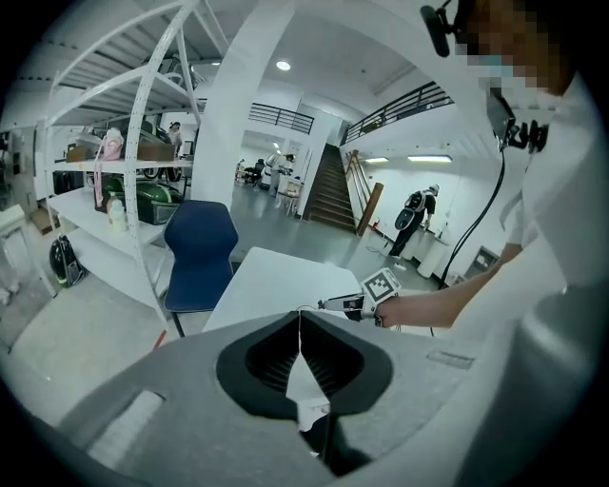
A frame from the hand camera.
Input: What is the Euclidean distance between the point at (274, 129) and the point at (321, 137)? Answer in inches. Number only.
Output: 141.4
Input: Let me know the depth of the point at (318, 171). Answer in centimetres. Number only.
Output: 283.6
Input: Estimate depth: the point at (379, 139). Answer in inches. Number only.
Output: 133.3
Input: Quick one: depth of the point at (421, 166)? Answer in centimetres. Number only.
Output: 295.2
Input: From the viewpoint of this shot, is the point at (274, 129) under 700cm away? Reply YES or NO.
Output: YES.
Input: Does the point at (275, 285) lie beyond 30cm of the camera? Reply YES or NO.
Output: YES.
